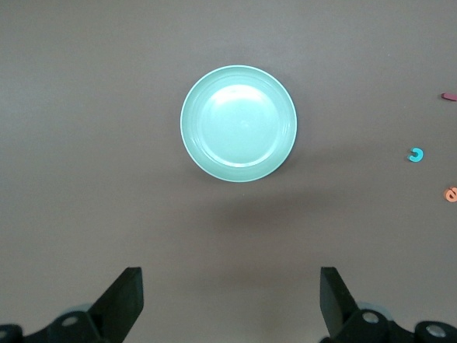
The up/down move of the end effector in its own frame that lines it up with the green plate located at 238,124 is 9.2 cm up.
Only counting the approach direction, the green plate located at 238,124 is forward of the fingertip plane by 37.0 cm.
